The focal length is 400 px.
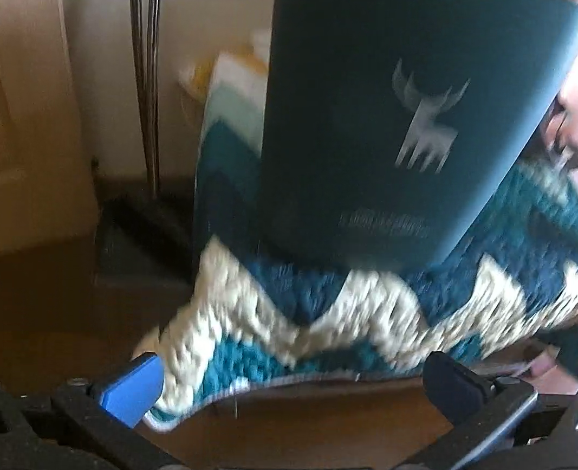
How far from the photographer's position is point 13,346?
0.631m

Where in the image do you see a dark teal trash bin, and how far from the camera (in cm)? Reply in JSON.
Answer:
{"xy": [401, 77], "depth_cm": 21.5}

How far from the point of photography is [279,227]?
0.346 m

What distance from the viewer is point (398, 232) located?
32.0cm

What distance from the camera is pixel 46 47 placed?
19.44 inches

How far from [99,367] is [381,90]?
658 millimetres

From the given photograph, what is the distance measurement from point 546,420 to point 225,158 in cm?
42.7

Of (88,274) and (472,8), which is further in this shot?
(88,274)

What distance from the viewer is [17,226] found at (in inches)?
28.11

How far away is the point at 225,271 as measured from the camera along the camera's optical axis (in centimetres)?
35.1

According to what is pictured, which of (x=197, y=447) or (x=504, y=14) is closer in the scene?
(x=504, y=14)

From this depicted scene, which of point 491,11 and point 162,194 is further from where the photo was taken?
point 162,194

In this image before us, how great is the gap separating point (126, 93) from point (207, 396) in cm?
57.2

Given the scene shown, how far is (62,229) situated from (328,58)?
764mm

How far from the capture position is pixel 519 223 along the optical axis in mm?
467

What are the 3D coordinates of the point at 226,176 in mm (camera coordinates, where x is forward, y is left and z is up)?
(433, 68, 63)

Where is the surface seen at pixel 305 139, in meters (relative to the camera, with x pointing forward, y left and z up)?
(0.268, -0.011, 0.064)

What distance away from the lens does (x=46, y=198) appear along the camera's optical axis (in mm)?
703
